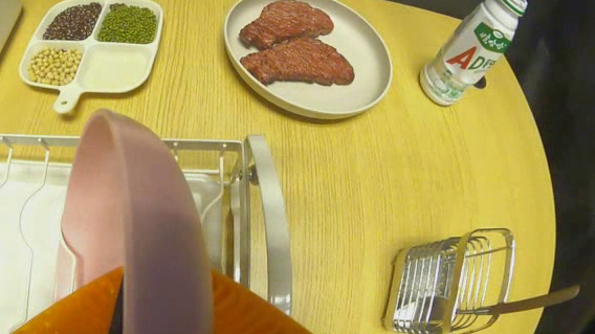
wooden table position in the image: (371, 184)
